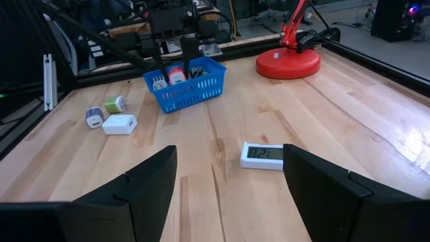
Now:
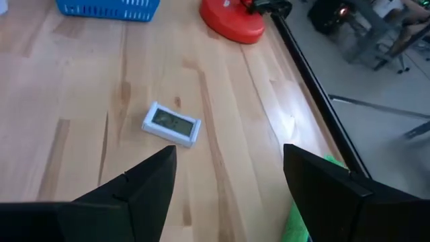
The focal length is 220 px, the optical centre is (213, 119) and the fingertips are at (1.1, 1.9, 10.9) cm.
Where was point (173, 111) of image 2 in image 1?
[263, 145]
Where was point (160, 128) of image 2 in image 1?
[256, 160]
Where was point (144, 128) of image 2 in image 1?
[242, 165]
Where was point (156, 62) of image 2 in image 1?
[236, 117]
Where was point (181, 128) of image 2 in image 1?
[274, 155]
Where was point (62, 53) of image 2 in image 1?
[171, 135]
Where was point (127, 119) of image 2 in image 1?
[227, 163]
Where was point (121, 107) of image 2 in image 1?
[221, 157]
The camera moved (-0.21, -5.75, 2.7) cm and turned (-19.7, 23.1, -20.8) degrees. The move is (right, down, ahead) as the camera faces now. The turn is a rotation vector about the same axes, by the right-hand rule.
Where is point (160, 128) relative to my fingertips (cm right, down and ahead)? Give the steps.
Same point in image 1: (256, 160)
Lens distortion: small
Corrected for the turn = (256, 160) rotated by (19.7, -23.1, 20.8) degrees = (164, 80)
Parallax in y = 80 - 128 = -48 px
Pixels from centre = 80 - 119 = -39 px
Depth = (focal length * move down - pixels from centre * move ahead) / parallax = (220 * (-5.75) - (-39) * 2.7) / (-48) = (-1265 - (-105.3)) / (-48) = -1159.7 / (-48) = 24.2 cm
Right of the camera = (x - centre x) * depth / focal length = (160 - 213) * 24.2 / 220 = -5.8 cm
Down from the camera = (y - centre y) * depth / focal length = (128 - 119) * 24.2 / 220 = 1.0 cm
From the fingertips = (right, down, depth) - fingertips = (-5.8, 1.0, 24.2) - (1.1, 1.9, 10.9) = (-6.9, -0.9, 13.3) cm
Between the fingers? no
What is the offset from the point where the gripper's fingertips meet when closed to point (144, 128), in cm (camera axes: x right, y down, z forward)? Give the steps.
Same point in image 1: (242, 165)
Lens distortion: small
Corrected for the turn = (242, 165) rotated by (19.7, -23.1, 20.8) degrees = (148, 80)
Parallax in y = 80 - 128 = -48 px
Pixels from centre = 80 - 119 = -39 px
Depth = (focal length * move down - pixels from centre * move ahead) / parallax = (220 * (-5.75) - (-39) * 2.7) / (-48) = (-1265 - (-105.3)) / (-48) = -1159.7 / (-48) = 24.2 cm
Right of the camera = (x - centre x) * depth / focal length = (144 - 213) * 24.2 / 220 = -7.6 cm
Down from the camera = (y - centre y) * depth / focal length = (128 - 119) * 24.2 / 220 = 1.0 cm
From the fingertips = (right, down, depth) - fingertips = (-7.6, 1.0, 24.2) - (1.1, 1.9, 10.9) = (-8.7, -0.9, 13.3) cm
Between the fingers? no
